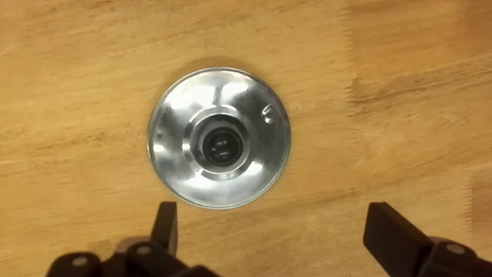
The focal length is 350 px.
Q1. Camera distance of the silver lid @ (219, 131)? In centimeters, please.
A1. Around 21.9 centimeters.

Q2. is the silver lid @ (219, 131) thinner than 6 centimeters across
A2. No.

